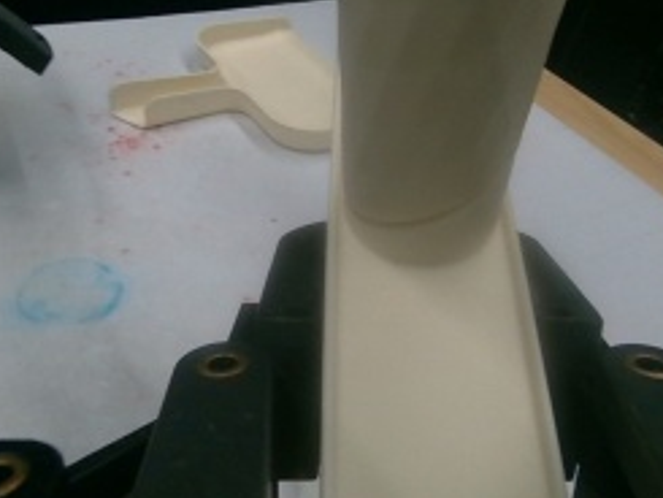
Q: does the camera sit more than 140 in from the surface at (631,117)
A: nope
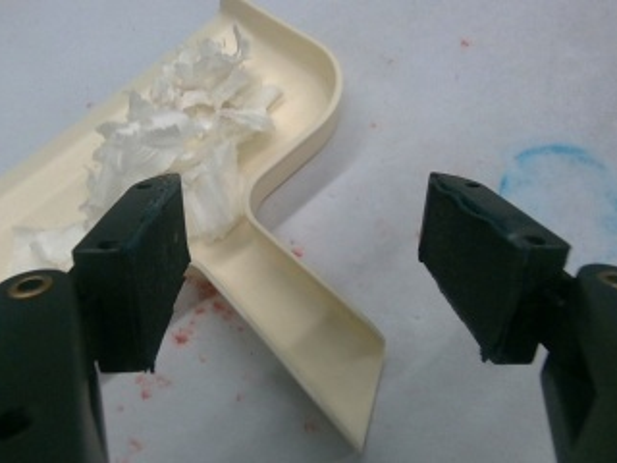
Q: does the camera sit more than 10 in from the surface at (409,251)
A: nope
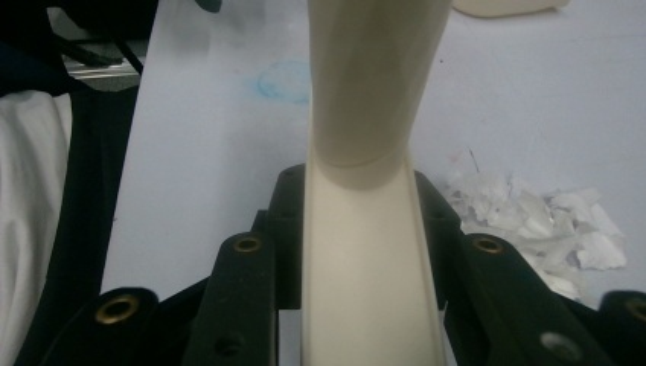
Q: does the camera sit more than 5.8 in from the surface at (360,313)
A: nope
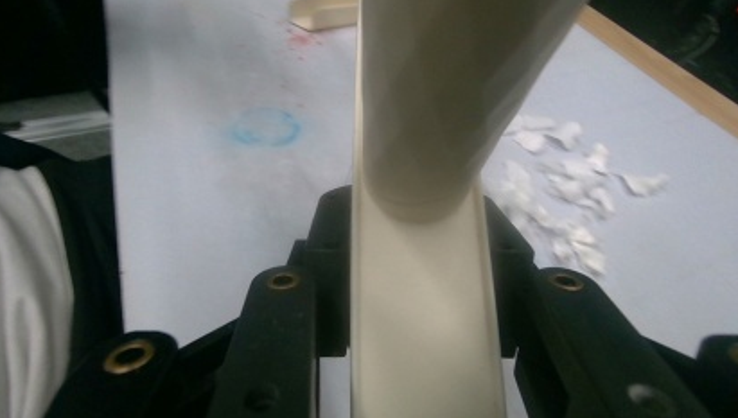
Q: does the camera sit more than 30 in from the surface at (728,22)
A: yep
